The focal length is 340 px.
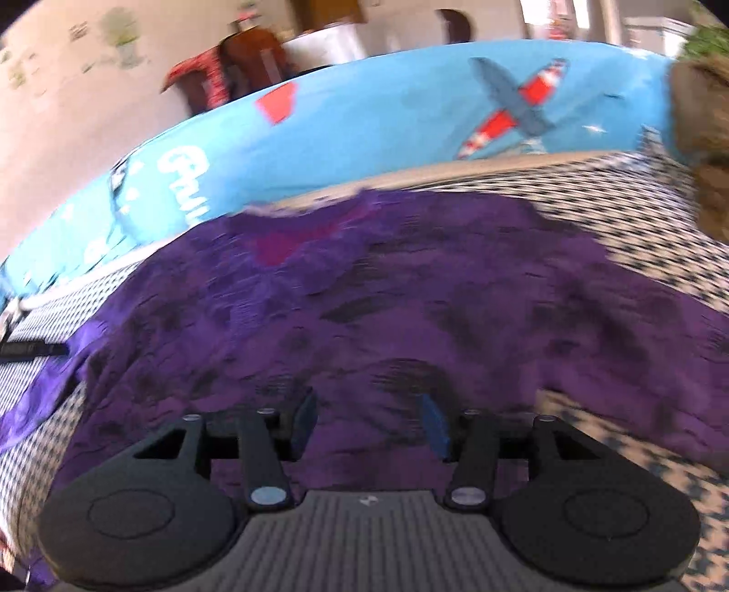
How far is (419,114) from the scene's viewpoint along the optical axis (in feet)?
1.210

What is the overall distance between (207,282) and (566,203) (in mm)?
386

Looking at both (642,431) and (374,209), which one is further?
(374,209)

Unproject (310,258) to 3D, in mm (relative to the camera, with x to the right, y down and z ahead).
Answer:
(-53, -55, 316)

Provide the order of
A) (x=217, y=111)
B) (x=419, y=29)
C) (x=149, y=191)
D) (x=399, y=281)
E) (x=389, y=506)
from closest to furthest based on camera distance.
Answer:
1. (x=389, y=506)
2. (x=399, y=281)
3. (x=217, y=111)
4. (x=149, y=191)
5. (x=419, y=29)

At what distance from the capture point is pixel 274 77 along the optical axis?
1.179 meters

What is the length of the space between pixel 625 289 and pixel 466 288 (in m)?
0.111

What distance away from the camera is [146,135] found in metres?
1.364

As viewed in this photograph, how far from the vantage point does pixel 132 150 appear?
0.446 metres

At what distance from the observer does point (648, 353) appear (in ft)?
0.474

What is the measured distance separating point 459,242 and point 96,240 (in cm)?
66.5

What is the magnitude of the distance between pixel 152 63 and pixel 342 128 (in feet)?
6.332

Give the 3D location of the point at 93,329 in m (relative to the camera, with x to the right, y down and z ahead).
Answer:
(-0.374, 0.018, 0.354)

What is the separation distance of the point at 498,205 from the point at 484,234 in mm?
43

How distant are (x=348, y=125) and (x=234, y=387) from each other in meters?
0.341

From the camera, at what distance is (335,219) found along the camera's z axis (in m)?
0.347

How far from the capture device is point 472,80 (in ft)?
1.104

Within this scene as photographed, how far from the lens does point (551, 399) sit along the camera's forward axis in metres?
0.169

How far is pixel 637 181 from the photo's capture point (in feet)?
0.961

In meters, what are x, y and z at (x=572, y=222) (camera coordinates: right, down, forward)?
(0.190, -0.087, 0.265)

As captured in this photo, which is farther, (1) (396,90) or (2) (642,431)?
(1) (396,90)

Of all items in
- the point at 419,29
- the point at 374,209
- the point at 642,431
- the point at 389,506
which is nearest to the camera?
the point at 389,506

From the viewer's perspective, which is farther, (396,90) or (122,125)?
(122,125)
